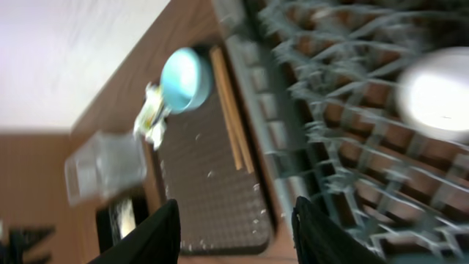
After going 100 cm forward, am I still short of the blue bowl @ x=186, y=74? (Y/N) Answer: N
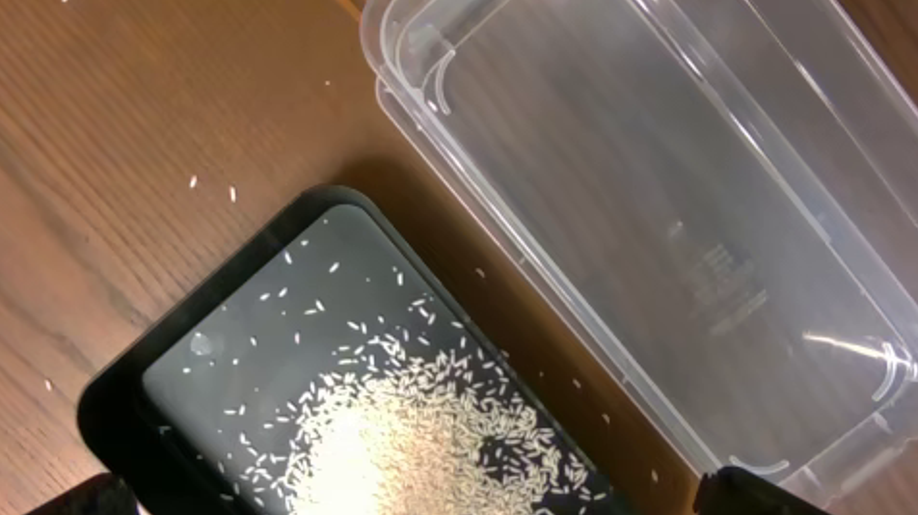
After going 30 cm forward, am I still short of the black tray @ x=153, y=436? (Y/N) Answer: N
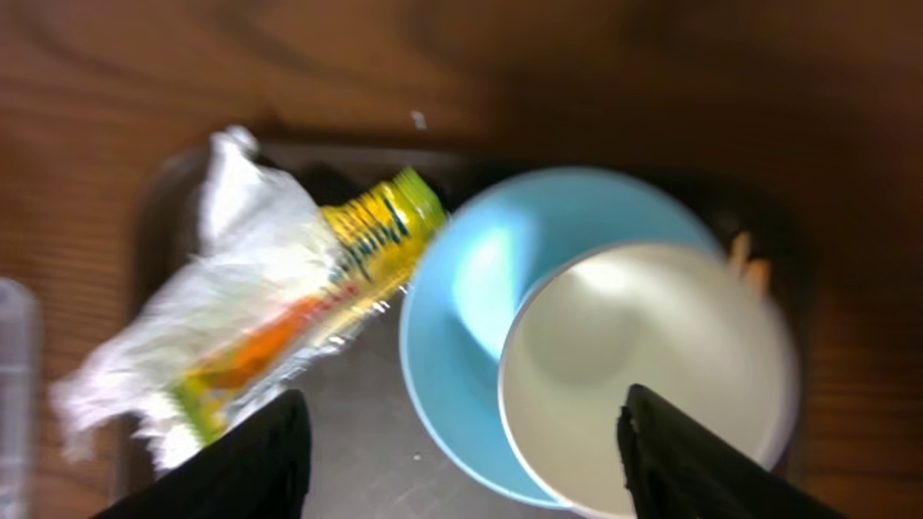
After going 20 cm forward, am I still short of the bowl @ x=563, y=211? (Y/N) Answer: N
